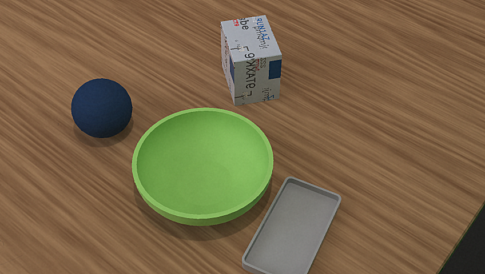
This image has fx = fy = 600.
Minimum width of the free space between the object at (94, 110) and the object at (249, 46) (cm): 11.8cm
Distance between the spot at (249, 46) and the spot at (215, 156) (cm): 13.1cm
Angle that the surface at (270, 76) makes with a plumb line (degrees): 0°
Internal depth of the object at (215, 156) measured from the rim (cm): 4.1cm
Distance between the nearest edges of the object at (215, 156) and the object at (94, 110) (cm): 3.7cm
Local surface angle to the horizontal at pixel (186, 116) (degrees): 85°
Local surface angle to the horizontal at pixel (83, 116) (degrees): 63°
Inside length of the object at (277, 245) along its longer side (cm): 11.1cm
